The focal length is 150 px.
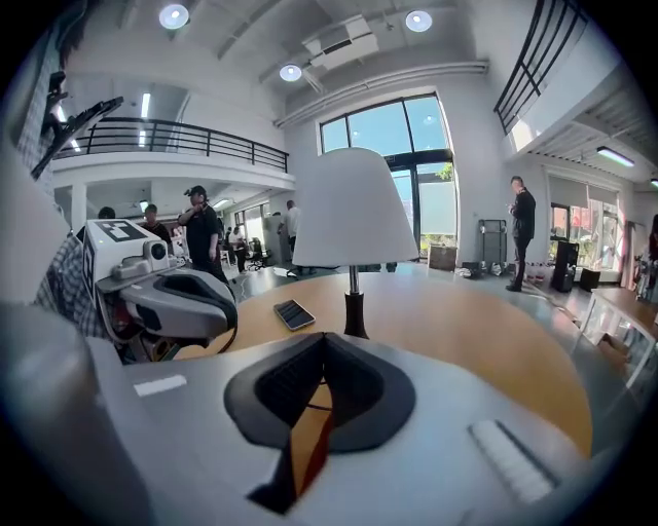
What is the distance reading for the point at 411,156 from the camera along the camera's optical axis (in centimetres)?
287.7

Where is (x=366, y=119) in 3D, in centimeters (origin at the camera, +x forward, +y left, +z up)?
(318.9, -105.6, 365.4)

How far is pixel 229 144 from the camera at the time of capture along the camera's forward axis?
9.376 feet

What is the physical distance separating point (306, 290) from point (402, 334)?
0.410 meters

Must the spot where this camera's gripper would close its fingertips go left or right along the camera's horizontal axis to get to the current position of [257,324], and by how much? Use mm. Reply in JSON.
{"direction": "left", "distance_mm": 192}

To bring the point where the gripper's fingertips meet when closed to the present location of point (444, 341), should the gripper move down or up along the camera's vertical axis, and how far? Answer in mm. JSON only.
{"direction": "down", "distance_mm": 134}

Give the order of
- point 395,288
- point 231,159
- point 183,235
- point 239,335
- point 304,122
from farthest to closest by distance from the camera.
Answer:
point 304,122 > point 231,159 > point 183,235 > point 395,288 > point 239,335

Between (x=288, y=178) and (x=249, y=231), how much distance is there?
3.016 meters

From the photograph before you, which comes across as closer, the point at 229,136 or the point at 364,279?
the point at 364,279

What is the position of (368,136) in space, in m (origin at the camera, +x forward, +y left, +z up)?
(3.281, -1.080, 3.137)

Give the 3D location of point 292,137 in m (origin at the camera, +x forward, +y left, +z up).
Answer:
(4.113, 1.069, 3.854)

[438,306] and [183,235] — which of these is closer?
[438,306]

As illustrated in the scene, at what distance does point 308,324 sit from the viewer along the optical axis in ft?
1.304

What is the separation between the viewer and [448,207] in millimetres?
2771

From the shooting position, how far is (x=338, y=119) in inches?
138.89

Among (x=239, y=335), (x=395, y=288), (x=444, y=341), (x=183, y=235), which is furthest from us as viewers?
(x=183, y=235)

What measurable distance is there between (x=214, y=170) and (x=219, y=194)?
5.287 ft

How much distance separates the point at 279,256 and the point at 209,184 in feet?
9.227

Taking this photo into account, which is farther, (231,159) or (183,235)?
(231,159)

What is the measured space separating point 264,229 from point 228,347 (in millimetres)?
4974

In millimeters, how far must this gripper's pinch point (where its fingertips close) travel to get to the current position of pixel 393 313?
383

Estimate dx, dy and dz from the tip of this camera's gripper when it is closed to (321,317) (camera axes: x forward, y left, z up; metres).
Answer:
(0.323, 0.008, -0.118)

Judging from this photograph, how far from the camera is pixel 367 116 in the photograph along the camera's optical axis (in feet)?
10.349

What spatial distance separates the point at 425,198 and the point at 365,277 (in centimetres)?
338.6

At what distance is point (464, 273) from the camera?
220.8cm

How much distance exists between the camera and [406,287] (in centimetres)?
57.8

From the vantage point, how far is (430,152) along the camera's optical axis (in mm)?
2641
